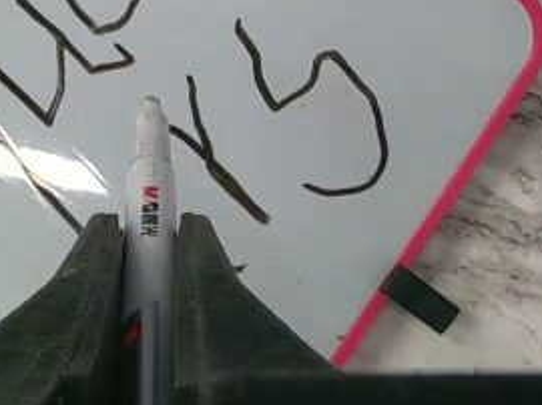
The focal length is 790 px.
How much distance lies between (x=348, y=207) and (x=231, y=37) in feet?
0.26

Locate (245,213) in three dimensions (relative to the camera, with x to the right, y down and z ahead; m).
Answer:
(-0.010, 0.004, 0.309)

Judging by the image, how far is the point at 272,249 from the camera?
0.31 metres

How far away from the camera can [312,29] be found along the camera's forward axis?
0.30m

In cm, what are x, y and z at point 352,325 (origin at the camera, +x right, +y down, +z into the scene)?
(3.0, 4.7, 31.3)

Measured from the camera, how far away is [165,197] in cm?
15.4

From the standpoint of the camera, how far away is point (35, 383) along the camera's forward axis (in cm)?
7.4

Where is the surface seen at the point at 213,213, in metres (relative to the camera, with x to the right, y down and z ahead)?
(-0.023, 0.004, 0.309)

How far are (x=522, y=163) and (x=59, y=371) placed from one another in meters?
0.28

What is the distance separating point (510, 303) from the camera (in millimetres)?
325

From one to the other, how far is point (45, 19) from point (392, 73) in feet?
0.45

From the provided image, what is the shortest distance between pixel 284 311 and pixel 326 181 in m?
0.05

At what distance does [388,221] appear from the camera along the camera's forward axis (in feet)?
1.02

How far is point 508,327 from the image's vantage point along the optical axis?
0.32m

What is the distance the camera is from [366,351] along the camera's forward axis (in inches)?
13.57

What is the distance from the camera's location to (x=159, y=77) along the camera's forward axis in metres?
0.30

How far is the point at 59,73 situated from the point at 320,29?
0.10 meters
